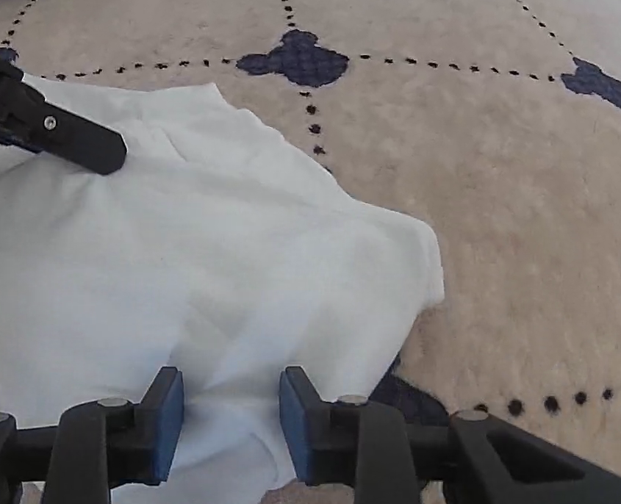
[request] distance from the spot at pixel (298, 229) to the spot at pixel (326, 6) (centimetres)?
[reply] 25.2 centimeters
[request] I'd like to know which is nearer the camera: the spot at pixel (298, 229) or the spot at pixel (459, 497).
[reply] the spot at pixel (459, 497)
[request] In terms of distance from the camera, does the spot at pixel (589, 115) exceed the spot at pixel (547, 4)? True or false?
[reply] false
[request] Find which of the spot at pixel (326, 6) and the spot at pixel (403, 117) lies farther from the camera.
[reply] the spot at pixel (326, 6)
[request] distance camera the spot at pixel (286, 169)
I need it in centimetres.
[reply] 23.1 centimeters
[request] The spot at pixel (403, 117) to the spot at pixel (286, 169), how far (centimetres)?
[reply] 8.6 centimeters
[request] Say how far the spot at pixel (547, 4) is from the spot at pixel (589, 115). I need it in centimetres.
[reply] 17.8 centimeters
